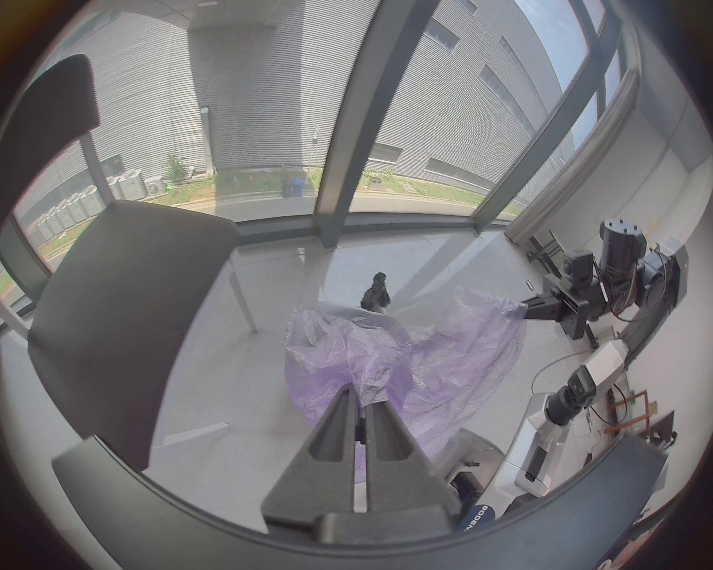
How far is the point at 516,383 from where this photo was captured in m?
0.785

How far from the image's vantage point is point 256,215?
724 millimetres

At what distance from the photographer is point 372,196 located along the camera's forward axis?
91.1cm

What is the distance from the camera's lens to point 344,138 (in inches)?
20.47

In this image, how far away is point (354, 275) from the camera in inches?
33.19

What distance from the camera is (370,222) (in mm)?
980

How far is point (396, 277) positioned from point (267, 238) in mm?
613

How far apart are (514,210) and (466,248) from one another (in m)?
1.261

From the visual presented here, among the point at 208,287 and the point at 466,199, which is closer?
the point at 208,287

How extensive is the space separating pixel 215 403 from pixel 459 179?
1.570m

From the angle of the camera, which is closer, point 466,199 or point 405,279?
point 405,279

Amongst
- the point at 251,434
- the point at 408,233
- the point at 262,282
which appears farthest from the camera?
the point at 408,233

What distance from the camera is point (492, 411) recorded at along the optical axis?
0.668 metres

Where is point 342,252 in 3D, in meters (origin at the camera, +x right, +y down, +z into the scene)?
(-0.066, -0.158, 0.892)

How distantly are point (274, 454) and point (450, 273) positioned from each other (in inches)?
46.24

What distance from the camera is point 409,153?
749mm

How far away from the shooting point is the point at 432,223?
1.237m

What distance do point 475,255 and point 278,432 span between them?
1553 millimetres

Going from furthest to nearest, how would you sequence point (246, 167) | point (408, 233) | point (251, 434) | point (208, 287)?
point (408, 233), point (246, 167), point (251, 434), point (208, 287)

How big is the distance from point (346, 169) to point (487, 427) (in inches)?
45.70

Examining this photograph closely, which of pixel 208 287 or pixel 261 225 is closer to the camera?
pixel 208 287

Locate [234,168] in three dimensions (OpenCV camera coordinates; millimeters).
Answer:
(-409, -392, 514)

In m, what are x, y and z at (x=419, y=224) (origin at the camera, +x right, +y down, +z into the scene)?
(0.403, -0.396, 1.174)
